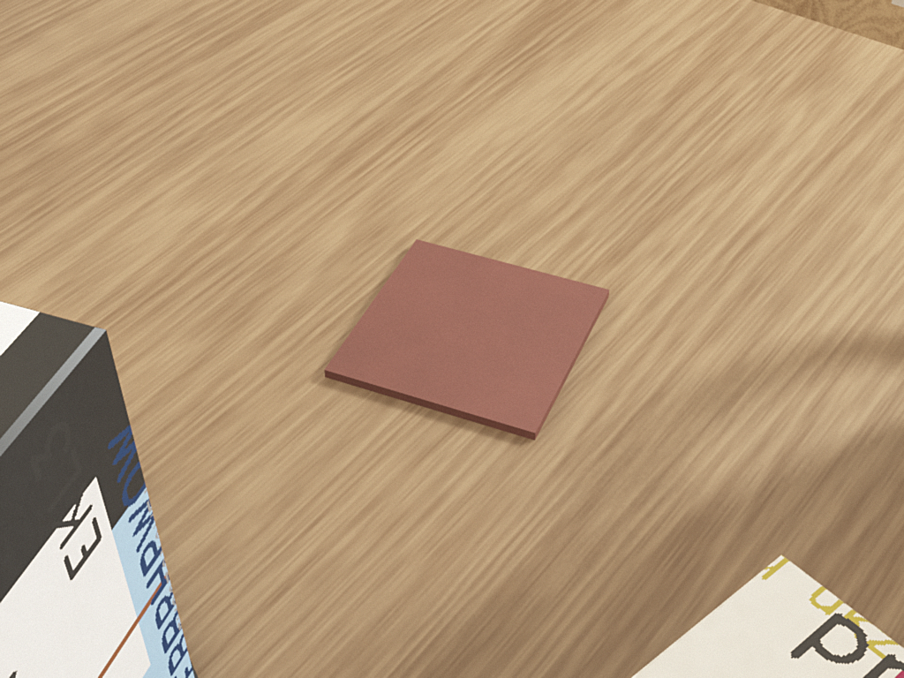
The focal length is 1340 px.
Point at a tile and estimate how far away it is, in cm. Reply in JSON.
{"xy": [470, 337], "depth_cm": 34.3}
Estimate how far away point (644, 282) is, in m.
0.362
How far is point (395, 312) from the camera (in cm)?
35.0
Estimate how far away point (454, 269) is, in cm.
36.3
